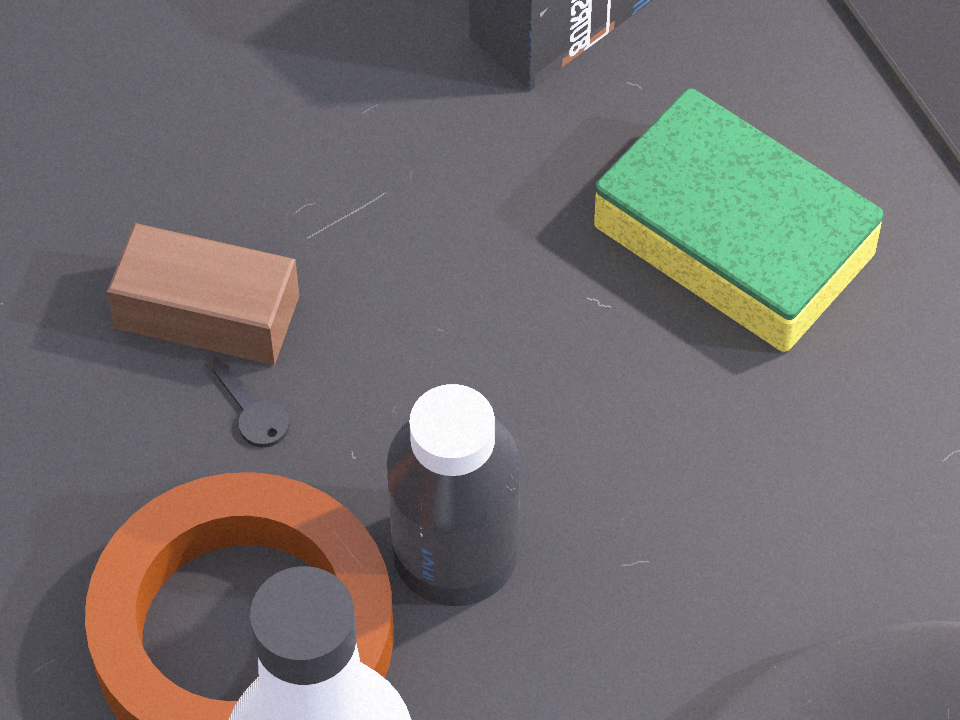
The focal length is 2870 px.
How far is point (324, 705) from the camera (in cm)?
84.9
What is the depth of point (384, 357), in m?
1.141
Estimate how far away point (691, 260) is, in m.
1.137
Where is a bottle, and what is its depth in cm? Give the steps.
Location: (454, 498)
Opposite edges: (389, 495), (518, 495)
Size in pixels = 518 - 389 = 129 px
Real size: about 4.7 cm
Distance from the camera = focal length * real size / size in pixels = 2870 * 4.7 / 129 = 104.6 cm
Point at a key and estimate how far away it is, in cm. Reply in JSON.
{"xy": [254, 411], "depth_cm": 112.5}
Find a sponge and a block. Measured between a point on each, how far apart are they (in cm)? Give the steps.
Sponge: pixel (737, 218), depth: about 113.8 cm
Block: pixel (204, 293), depth: about 112.2 cm
Difference in the image plane: about 21.2 cm
Depth difference = 113.8 - 112.2 = 1.6 cm
Straight-line distance = sqrt(difference in the image plane^2 + depth difference^2) = sqrt(21.2^2 + 1.6^2) = 21.3 cm
